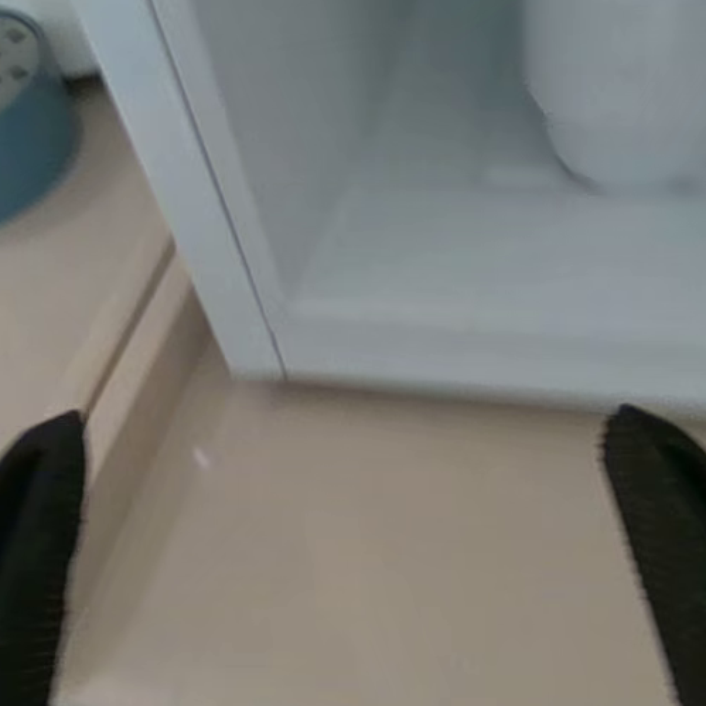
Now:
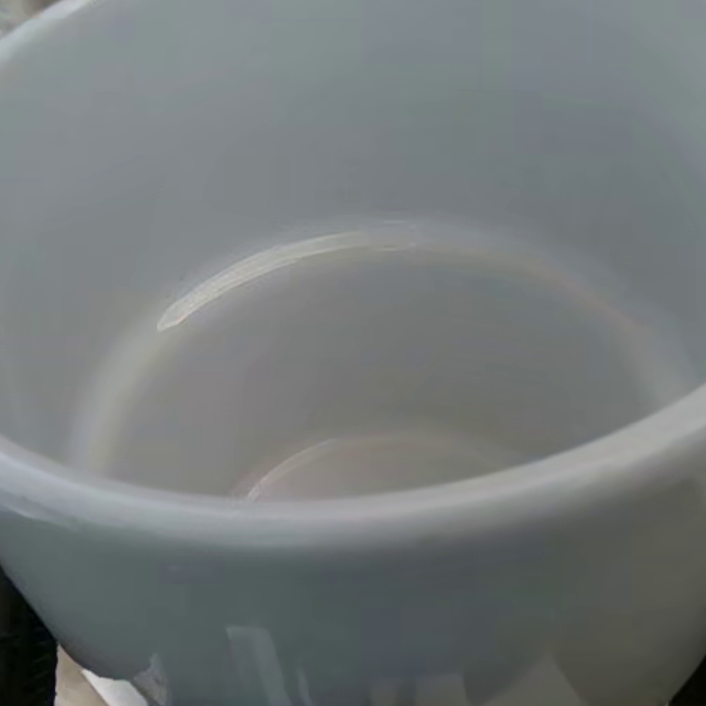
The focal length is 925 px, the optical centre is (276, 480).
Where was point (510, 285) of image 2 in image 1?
out of view
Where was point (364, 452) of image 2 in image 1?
out of view
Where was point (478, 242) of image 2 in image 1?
out of view
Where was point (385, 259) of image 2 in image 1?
out of view
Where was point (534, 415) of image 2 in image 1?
out of view
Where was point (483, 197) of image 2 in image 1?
out of view
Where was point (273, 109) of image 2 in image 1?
out of view
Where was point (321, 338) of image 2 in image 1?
out of view
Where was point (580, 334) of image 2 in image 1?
out of view
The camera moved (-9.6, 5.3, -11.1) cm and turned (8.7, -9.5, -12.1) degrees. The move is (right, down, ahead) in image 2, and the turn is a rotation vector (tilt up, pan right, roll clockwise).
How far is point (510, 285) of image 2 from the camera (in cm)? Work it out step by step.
Same point in image 1: out of view, so can't triangulate
Depth ≈ 12.3 cm
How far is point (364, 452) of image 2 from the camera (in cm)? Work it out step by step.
Same point in image 1: out of view, so can't triangulate
Depth ≈ 13.0 cm
